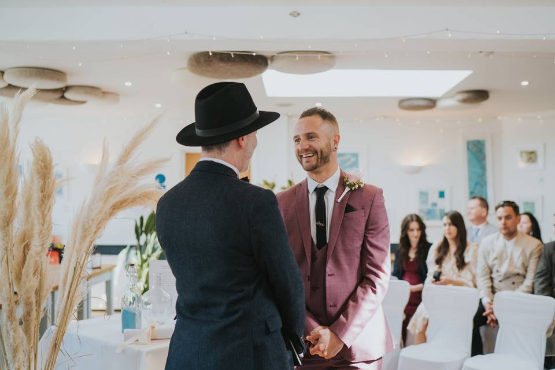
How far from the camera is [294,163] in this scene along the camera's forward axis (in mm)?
9031

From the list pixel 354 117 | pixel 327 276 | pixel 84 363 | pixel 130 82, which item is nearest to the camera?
pixel 327 276

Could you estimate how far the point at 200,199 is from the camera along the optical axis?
4.58 ft

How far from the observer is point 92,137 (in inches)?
345

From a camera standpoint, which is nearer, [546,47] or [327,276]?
[327,276]

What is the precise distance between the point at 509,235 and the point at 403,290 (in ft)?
4.22

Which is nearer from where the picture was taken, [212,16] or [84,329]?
[84,329]

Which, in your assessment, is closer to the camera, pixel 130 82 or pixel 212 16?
pixel 212 16

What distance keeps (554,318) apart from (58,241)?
6.84m

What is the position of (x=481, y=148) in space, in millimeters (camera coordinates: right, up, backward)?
(3631, 644, -8977)

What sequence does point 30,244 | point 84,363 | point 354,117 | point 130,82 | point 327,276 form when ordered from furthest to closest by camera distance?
point 354,117
point 130,82
point 84,363
point 327,276
point 30,244

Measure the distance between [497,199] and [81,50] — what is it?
728 cm

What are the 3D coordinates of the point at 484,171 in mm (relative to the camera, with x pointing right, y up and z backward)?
(3669, 231, -8945)

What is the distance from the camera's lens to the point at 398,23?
446 centimetres

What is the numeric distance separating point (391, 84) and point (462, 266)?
3398 millimetres

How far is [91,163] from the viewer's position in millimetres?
8680

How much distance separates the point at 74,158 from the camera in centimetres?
873

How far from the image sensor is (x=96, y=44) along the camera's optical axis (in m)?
4.48

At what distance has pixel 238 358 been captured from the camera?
137cm

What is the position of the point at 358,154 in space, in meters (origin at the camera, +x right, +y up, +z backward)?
(1.48, 0.55, -9.16)

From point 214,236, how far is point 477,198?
556cm

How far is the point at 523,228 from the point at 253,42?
376 centimetres

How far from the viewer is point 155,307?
244 centimetres
